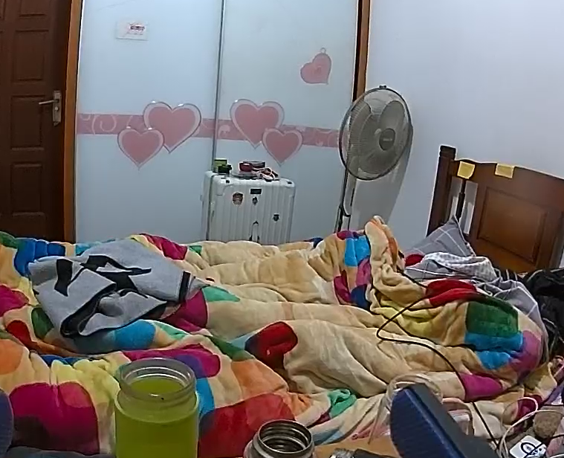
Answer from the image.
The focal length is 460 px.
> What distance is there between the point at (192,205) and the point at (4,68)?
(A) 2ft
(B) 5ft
B
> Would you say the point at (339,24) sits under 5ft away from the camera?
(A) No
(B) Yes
A
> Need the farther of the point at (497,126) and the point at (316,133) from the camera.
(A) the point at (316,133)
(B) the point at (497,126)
A
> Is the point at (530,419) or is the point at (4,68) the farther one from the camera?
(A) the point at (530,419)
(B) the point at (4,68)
B
